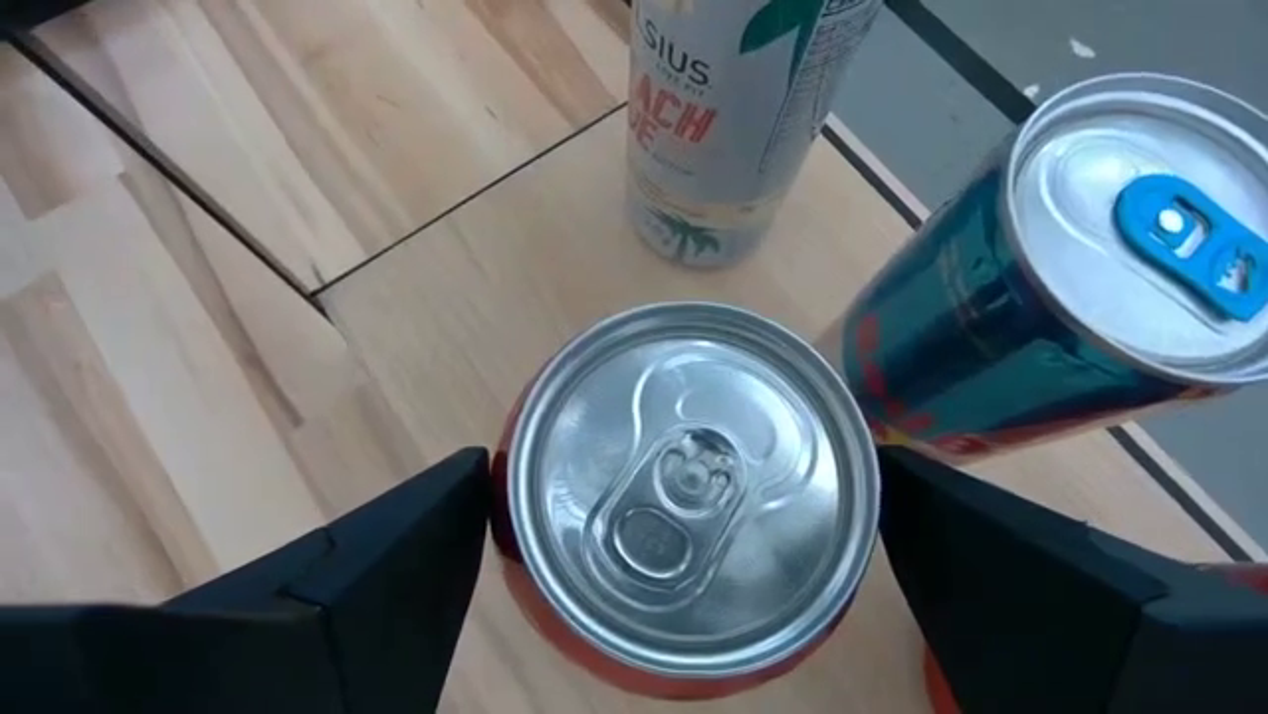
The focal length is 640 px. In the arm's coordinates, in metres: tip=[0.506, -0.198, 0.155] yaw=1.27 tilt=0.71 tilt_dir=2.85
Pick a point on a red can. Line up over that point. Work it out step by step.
Red can: pixel (682, 476)
Going straight down, the gripper lands at: (689, 470)
Error right in the image ~ -0.002 m
Error up in the image ~ -0.004 m
Image right, in the arm's axes = (cos(yaw), sin(yaw)) = (cos(1.27), sin(1.27)) = (0.296, 0.955)
Image up, in the arm's axes = (-sin(yaw), cos(yaw)) = (-0.955, 0.296)
Move = error right * image right + error up * image up = -0.002 * (0.296, 0.955) + (-0.004) * (-0.955, 0.296) = (0.003, -0.003) m
Target = tip + move = (0.506, -0.198) + (0.003, -0.003) = (0.509, -0.201) m
Length of the move = sqrt(0.003**2 + (-0.003)**2) = 0.004 m
Lined up before moving (within 0.02 m)? 0.004 < 0.02, so yes
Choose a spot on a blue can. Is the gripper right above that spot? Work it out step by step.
Blue can: pixel (1080, 298)
Going straight down, the gripper lands at: (689, 470)
Error right in the image ~ 0.055 m
Error up in the image ~ 0.020 m
Image right, in the arm's axes = (cos(yaw), sin(yaw)) = (cos(1.27), sin(1.27)) = (0.296, 0.955)
Image up, in the arm's axes = (-sin(yaw), cos(yaw)) = (-0.955, 0.296)
Move = error right * image right + error up * image up = 0.055 * (0.296, 0.955) + 0.020 * (-0.955, 0.296) = (-0.003, 0.058) m
Target = tip + move = (0.506, -0.198) + (-0.003, 0.058) = (0.503, -0.140) m
Length of the move = sqrt((-0.003)**2 + 0.058**2) = 0.058 m
Lined up (within 0.02 m)? 0.058 >= 0.02, so no
